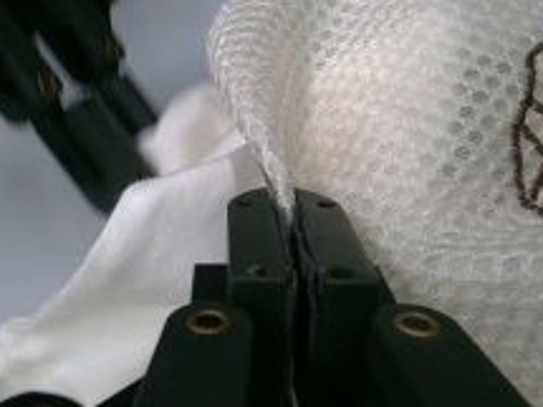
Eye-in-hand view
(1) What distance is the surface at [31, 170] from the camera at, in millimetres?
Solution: 256 mm, roughly.
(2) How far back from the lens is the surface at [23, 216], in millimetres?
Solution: It's 245 mm away.
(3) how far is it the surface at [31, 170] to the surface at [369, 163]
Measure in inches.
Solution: 6.8 in
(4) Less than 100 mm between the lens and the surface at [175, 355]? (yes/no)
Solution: Yes
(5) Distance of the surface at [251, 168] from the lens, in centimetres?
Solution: Somewhere near 14.2 cm.
